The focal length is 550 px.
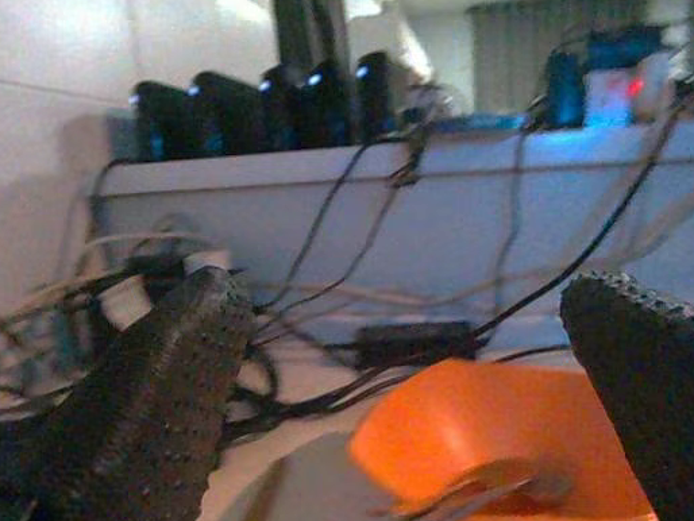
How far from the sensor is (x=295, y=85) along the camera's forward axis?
26.83 inches

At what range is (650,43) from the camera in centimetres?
55.9

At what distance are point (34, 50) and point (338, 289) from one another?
44.2cm

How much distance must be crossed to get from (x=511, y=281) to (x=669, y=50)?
29.2cm

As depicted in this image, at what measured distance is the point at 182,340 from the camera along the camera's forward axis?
7.7 centimetres

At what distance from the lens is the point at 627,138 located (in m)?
0.522

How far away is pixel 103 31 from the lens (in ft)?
2.435

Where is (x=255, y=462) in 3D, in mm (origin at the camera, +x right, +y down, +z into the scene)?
(-69, 154, 419)

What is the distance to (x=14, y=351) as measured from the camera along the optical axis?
0.576 meters

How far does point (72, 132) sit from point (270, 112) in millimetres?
244

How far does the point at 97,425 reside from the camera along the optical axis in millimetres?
62

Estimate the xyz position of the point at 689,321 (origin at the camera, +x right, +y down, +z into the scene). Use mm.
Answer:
(46, 8, 72)

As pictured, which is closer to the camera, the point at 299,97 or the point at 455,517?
the point at 455,517

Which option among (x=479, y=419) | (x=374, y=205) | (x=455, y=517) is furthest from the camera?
(x=374, y=205)

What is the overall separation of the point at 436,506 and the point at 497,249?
0.386 m

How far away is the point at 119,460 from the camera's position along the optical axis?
0.060m

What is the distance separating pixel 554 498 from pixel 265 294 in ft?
1.380

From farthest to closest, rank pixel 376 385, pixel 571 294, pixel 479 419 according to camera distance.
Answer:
pixel 376 385 → pixel 479 419 → pixel 571 294

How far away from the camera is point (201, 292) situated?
9.1 centimetres

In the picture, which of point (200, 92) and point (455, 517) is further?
point (200, 92)

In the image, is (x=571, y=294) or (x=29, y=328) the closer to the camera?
(x=571, y=294)

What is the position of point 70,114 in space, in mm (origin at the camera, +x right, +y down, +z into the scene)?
(-339, -180, 682)

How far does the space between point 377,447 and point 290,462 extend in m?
0.126
